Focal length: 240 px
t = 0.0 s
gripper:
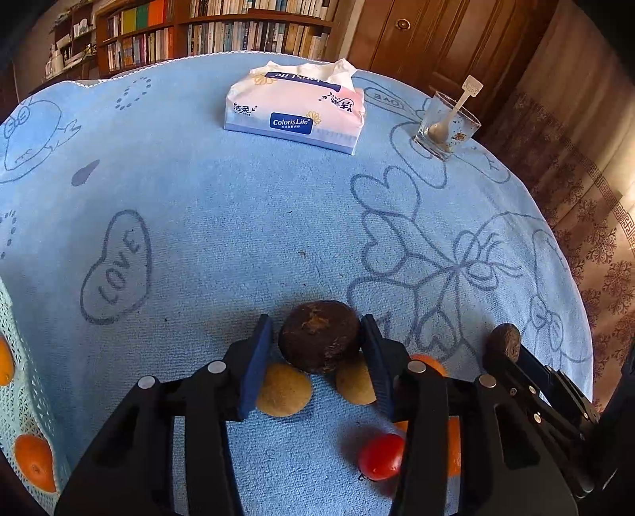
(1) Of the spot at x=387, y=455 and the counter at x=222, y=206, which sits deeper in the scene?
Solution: The counter at x=222, y=206
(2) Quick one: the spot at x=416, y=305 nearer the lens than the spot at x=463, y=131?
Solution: Yep
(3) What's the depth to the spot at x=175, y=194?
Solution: 15.2 cm
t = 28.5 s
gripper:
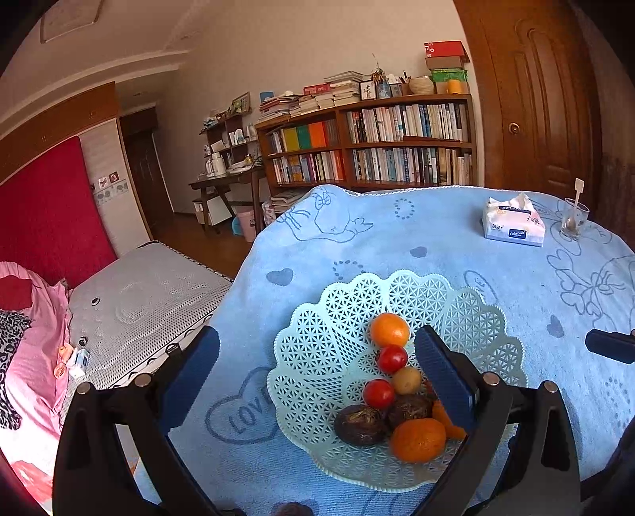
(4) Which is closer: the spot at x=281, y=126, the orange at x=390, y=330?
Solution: The orange at x=390, y=330
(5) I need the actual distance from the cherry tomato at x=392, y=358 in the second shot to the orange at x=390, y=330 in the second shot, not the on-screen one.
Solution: 3.1 cm
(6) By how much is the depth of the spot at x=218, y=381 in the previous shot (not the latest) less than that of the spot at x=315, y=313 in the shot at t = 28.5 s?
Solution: 17.1 cm
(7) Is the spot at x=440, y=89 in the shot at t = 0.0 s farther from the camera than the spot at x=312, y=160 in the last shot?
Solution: Nope
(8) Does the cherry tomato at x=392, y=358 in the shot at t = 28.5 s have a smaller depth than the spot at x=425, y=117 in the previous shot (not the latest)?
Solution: Yep
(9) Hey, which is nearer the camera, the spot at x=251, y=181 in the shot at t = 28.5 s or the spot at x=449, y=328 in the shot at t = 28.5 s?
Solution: The spot at x=449, y=328 in the shot at t = 28.5 s
